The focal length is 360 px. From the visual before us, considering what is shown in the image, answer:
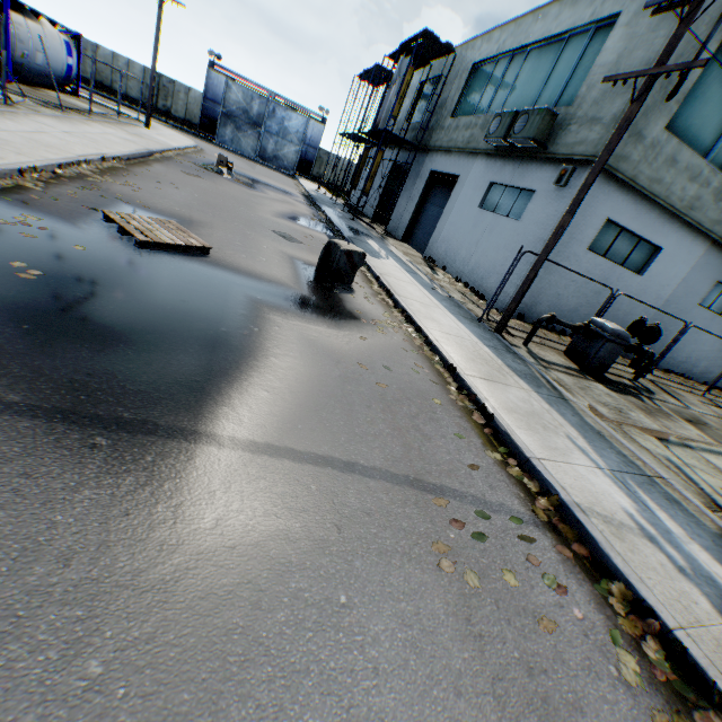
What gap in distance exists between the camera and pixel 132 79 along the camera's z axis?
32656 mm

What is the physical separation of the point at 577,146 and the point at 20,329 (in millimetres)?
13404

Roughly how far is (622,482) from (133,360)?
6045mm

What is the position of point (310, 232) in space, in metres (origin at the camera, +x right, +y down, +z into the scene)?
(-1.83, -4.66, 13.14)

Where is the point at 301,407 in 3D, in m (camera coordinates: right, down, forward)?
(-0.63, 0.50, 3.85)

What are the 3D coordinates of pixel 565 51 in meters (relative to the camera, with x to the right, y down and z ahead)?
(6.89, -10.42, 12.15)

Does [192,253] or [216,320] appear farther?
[192,253]

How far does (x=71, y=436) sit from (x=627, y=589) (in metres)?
4.68

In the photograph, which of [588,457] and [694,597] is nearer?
[694,597]

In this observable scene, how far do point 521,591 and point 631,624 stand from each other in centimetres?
103

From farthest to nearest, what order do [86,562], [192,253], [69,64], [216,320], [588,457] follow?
1. [69,64]
2. [192,253]
3. [588,457]
4. [216,320]
5. [86,562]

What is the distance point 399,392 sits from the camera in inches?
198

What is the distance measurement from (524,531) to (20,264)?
6.14 metres

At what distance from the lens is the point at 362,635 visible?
2.15 m

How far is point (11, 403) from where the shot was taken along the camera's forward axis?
2.58 m

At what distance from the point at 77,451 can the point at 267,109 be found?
42864 millimetres

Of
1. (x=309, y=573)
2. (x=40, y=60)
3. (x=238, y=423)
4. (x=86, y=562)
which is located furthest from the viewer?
(x=40, y=60)

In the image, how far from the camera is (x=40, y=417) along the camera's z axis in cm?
256

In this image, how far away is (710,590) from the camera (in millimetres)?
3504

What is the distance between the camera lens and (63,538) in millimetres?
1988

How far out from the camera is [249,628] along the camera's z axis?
77.2 inches

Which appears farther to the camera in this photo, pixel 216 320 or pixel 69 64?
pixel 69 64

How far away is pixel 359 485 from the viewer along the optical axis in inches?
126
